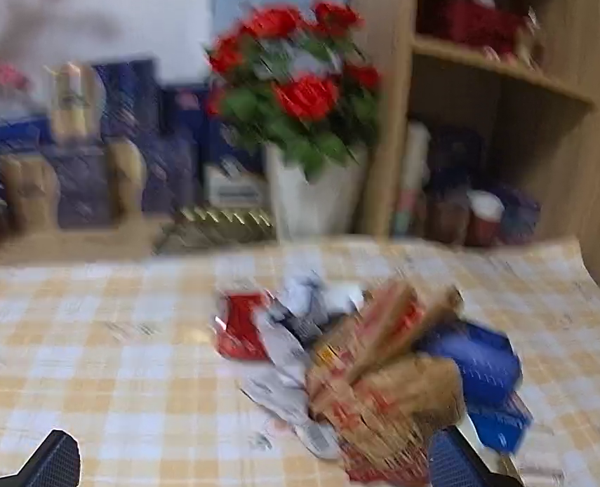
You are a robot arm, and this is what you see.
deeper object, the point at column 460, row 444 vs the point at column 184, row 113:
point at column 184, row 113
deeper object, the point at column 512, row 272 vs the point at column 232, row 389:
point at column 512, row 272
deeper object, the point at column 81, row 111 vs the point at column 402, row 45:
point at column 81, row 111
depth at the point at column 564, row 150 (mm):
763
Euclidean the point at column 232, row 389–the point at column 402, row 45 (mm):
520
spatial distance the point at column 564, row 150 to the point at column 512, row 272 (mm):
302
